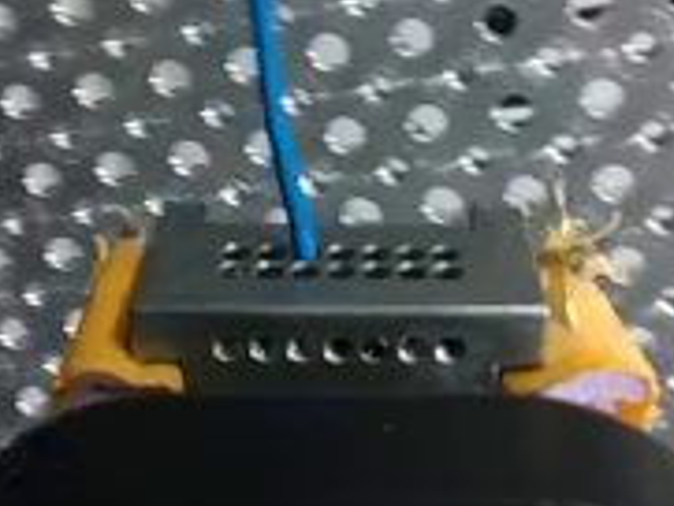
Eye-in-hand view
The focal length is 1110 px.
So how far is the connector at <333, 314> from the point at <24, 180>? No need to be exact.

0.19 meters.

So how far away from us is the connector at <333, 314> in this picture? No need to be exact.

0.11 meters.

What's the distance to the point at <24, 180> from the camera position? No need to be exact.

0.29 meters.

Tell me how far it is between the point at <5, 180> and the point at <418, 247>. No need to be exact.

0.19 meters.

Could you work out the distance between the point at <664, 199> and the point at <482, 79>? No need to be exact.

0.05 meters.

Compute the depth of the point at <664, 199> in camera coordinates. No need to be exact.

0.26 meters.

